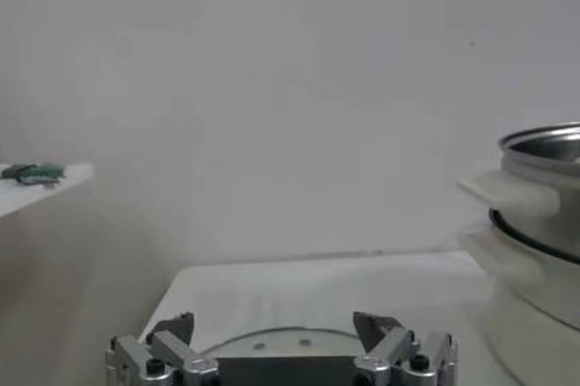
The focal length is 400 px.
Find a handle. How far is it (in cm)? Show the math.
Pixel: (515, 195)
Edge pixels: (464, 178), (558, 210)
Size in pixels = √((558 − 464)² + (210 − 178)²) = 99 px
Real size ≈ 8.3 cm
Distance from the camera = focal length × real size ÷ size in pixels = 400 × 8.3 ÷ 99 = 33.5 cm
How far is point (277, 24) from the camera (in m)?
0.598
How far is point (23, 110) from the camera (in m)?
0.682
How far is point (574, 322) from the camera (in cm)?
30.1
